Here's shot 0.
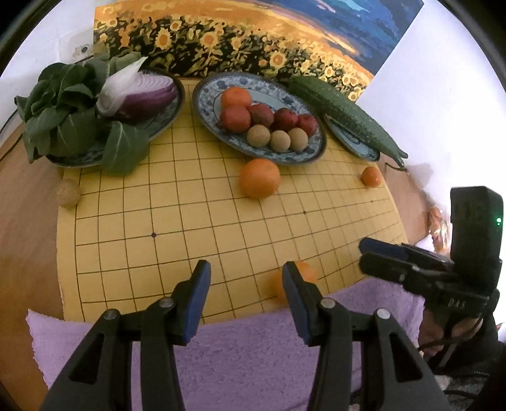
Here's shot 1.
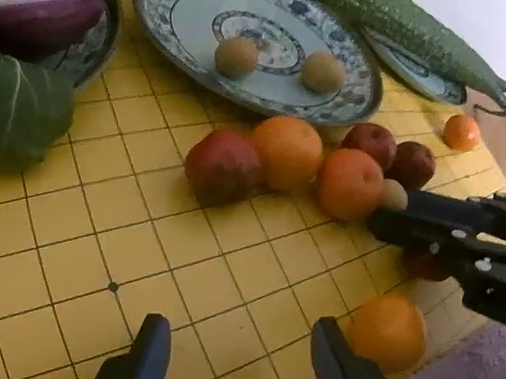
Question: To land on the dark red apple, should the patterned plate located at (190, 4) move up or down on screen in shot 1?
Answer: Down

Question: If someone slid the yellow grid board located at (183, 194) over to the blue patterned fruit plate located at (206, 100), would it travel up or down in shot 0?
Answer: Up

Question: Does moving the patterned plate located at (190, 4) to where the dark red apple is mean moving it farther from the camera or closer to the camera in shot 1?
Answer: Closer

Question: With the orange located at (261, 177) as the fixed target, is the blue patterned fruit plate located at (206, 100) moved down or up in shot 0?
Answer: Down

